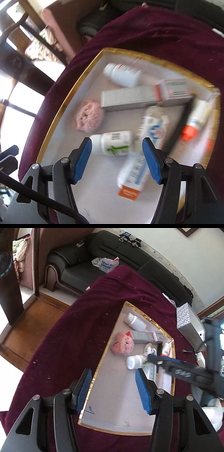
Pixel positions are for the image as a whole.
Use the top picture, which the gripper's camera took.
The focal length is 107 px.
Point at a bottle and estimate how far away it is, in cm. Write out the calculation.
Location: (113, 143)
Edge pixels: (110, 132), (112, 156)
Size in the image = √((112 − 110)² + (156 − 132)²) = 24 px
True size ≈ 3.1 cm
Distance from the camera = focal length × true size ÷ size in the image = 107 × 3.1 ÷ 24 = 13.8 cm
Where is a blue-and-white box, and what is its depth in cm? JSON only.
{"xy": [152, 130], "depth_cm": 13.6}
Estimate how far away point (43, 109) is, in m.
0.20
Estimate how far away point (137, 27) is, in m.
0.23
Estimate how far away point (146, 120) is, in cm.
14.7
